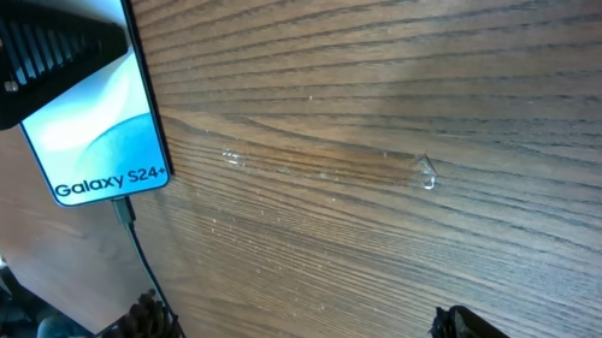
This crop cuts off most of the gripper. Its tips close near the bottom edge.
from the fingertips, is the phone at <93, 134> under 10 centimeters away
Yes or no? no
